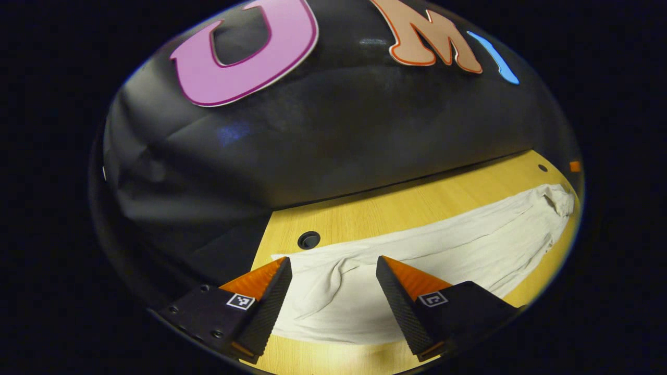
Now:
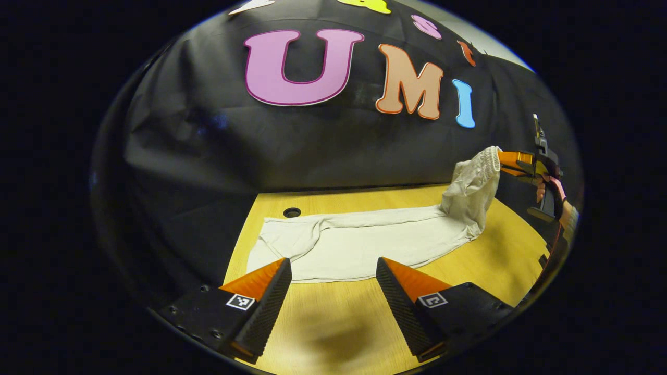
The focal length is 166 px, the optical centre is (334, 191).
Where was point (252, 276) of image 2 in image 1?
on the gripper
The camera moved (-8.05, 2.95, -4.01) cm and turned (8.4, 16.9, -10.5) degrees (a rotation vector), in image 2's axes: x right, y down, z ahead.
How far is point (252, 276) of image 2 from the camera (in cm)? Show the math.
Match in image 1: it moves with the camera, so can't triangulate
Depth by eye ≈ 10.1 cm
